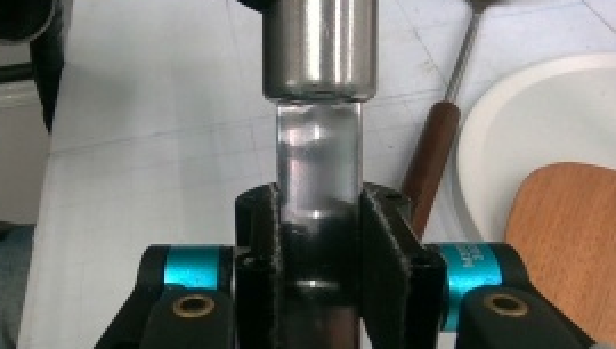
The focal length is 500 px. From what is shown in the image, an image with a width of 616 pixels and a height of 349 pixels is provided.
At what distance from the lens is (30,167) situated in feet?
3.90

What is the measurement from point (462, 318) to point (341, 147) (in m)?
0.03

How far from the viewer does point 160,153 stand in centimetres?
28.6

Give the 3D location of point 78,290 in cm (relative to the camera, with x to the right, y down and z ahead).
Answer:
(-11.1, 5.6, 22.8)

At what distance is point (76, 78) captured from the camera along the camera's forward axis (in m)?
0.33

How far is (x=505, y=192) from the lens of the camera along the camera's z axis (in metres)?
0.25

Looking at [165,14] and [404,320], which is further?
[165,14]

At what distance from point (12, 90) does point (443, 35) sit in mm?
1390

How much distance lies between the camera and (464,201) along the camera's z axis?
0.816 feet

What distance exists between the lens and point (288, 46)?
0.278 ft

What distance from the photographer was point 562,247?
0.22 metres

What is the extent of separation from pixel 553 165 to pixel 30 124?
53.35 inches

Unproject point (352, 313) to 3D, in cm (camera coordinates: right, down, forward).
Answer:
(0.8, 2.5, 8.8)

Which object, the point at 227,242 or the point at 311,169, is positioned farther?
the point at 227,242

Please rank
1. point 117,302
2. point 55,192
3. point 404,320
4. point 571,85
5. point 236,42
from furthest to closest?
point 236,42, point 571,85, point 55,192, point 117,302, point 404,320

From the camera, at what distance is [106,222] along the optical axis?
0.25 meters

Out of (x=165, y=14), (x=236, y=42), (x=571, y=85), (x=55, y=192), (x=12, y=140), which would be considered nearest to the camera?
(x=55, y=192)

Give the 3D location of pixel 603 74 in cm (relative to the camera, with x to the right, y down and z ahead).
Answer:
(17.3, -5.8, 31.0)

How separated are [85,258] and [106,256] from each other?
0.01 metres

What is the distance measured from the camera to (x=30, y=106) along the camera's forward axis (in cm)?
132.8

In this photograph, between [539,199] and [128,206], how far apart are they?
8.01 inches

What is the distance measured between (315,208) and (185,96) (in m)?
0.25

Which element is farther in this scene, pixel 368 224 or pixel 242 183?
pixel 242 183
